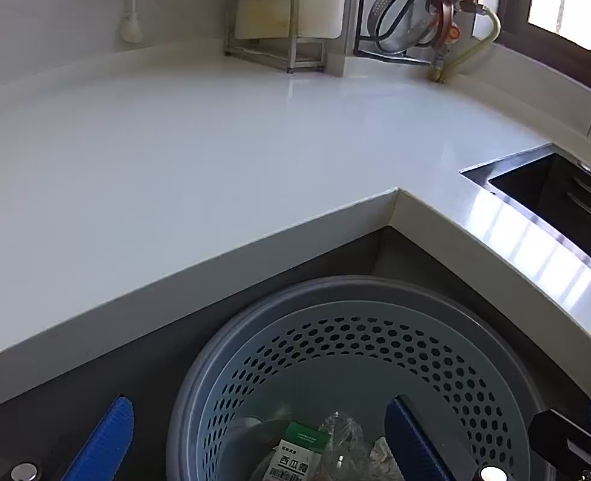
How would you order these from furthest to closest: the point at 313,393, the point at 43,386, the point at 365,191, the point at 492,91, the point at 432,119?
1. the point at 492,91
2. the point at 432,119
3. the point at 313,393
4. the point at 365,191
5. the point at 43,386

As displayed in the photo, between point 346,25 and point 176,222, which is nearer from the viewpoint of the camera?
point 176,222

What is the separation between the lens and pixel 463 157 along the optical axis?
37.9cm

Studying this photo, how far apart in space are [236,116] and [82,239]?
0.784 feet

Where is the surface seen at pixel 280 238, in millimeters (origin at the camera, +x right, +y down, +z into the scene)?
(-9, -1, 230)

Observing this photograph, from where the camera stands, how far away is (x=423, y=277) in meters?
0.322

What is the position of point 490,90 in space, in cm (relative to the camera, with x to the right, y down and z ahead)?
(43.3, -34.5, 69.6)

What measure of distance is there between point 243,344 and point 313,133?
220 mm

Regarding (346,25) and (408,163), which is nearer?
(408,163)

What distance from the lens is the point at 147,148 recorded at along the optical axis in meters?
0.311

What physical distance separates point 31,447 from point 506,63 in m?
0.957

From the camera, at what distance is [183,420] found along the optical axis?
187 mm

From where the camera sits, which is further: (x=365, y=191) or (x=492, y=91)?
(x=492, y=91)

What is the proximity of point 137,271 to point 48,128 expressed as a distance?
1.031ft

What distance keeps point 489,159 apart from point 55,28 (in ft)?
2.301

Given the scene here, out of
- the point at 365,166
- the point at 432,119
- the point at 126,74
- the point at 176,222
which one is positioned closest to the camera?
the point at 176,222

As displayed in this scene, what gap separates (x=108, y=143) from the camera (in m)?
0.319

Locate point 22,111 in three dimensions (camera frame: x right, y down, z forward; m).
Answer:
(-0.410, -0.222, 0.437)

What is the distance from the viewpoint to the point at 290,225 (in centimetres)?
23.1

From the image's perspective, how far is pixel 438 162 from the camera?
0.352 meters

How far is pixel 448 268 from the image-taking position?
289 millimetres

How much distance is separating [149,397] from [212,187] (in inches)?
6.20

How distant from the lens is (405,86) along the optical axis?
0.641 metres
